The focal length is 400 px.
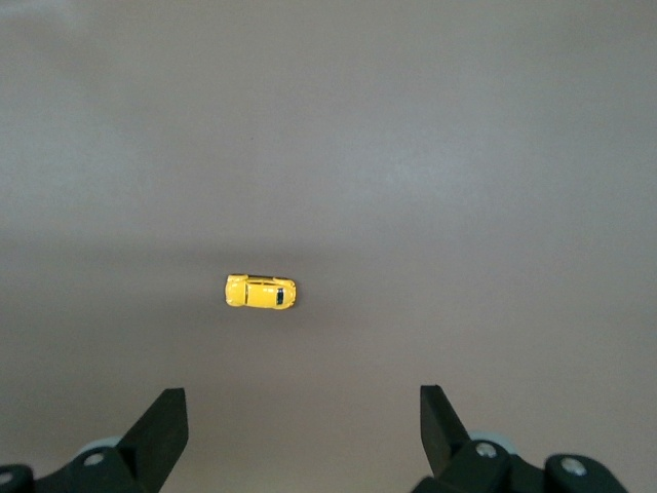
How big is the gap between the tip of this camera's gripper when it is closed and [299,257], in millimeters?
448

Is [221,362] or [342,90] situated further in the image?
[221,362]

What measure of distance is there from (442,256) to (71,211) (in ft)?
1.896

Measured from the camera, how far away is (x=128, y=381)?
0.639 meters

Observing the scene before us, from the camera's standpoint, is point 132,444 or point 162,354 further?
point 162,354

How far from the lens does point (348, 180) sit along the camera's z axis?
0.593 m

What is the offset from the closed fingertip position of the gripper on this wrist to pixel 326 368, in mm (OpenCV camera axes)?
(5, 129, 461)

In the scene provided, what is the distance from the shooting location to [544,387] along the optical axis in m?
0.615

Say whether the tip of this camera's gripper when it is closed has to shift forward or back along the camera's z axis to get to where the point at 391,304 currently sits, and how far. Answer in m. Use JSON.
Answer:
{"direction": "forward", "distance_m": 0.447}

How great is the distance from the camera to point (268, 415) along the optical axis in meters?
0.638

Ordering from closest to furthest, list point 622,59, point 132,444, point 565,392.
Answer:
point 132,444
point 622,59
point 565,392

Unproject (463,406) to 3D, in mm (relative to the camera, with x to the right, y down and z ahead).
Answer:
(209, 249, 623)

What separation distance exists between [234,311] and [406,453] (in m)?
0.357

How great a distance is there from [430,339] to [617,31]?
51.5cm

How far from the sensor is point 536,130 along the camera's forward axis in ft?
1.884

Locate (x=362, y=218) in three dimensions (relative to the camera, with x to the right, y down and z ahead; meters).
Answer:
(0.048, -0.045, 0.598)

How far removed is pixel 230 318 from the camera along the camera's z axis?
2.045ft

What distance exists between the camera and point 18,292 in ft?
2.070

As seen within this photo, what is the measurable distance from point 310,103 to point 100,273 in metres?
0.422

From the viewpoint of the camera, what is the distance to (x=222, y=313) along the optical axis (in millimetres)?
623

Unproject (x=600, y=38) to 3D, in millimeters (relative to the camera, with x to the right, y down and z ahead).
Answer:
(381, -297, 558)

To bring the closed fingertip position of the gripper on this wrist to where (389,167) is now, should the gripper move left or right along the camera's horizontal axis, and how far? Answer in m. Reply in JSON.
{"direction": "right", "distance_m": 0.098}

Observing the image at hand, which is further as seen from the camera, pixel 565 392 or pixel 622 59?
pixel 565 392

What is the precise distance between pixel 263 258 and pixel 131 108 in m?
0.299

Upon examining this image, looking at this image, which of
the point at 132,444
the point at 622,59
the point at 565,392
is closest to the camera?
the point at 132,444

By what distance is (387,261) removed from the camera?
60.4cm

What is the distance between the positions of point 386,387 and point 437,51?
51.0 cm
